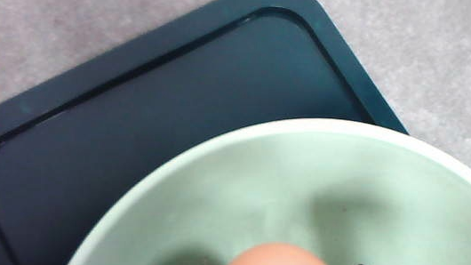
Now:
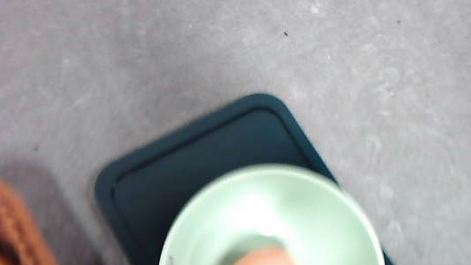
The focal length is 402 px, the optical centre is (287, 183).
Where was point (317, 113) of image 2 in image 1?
[376, 23]
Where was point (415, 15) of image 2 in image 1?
out of view
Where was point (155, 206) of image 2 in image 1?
[68, 201]
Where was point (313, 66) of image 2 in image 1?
out of view
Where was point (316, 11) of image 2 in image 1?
out of view
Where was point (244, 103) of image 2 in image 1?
[242, 0]
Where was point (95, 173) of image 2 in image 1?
out of view
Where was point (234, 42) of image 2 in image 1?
out of view
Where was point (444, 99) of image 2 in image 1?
out of view
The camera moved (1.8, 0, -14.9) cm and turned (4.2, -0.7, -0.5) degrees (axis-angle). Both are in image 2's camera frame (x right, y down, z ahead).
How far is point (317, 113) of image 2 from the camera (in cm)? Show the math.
In image 1: (376, 23)
Lens distortion: small
With the camera's turn undone = (376, 23) rotated by (-4.2, 0.7, 0.5) degrees = (380, 57)
Shift in x = 380 - 317 = 63 px
Pixels from centre = 380 - 287 = 93 px
Depth = (focal length * move right - pixels from centre * move ahead) / shift = (402 * 1.8 - 93 * (-14.9)) / 63 = (723.6 - (-1385.7)) / 63 = 2109.3 / 63 = 33.5 cm
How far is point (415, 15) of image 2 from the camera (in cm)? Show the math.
In image 1: out of view, so can't triangulate
Estimated depth: about 37.9 cm
